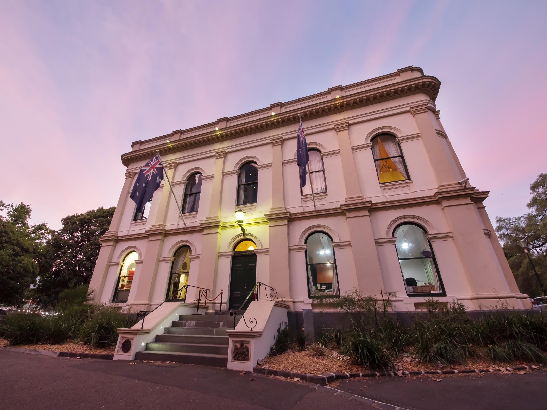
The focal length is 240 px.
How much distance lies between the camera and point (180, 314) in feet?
29.2

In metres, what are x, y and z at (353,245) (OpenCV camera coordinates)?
(3.07, 1.55, 9.41)

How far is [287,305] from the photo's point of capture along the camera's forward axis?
912cm

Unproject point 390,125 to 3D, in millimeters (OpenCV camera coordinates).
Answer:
(5522, -3745, 11540)

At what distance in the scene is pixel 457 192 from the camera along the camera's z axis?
29.6 ft

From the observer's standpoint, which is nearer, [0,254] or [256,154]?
[256,154]

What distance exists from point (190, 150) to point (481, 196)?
47.4 feet

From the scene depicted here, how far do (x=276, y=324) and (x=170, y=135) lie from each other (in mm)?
13530

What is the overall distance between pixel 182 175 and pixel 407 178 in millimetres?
11841

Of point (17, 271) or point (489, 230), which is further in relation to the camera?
point (17, 271)

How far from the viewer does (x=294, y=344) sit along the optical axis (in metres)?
7.67

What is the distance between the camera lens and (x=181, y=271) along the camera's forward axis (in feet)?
38.8

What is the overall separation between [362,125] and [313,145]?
2.52 m

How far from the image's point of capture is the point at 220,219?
11.8m

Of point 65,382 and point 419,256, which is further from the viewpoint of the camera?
point 419,256

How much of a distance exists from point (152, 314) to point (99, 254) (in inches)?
292

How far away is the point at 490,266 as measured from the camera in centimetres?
800

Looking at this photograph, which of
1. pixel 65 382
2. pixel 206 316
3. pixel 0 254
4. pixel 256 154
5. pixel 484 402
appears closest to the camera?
pixel 484 402

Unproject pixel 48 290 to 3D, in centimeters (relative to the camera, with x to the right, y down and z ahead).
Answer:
(-1819, 686, 1959)

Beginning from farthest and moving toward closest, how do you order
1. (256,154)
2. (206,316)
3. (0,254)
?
1. (0,254)
2. (256,154)
3. (206,316)

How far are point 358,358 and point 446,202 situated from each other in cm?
689

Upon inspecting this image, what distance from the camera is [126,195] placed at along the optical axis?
14895 millimetres

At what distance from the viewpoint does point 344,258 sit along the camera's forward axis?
9574mm
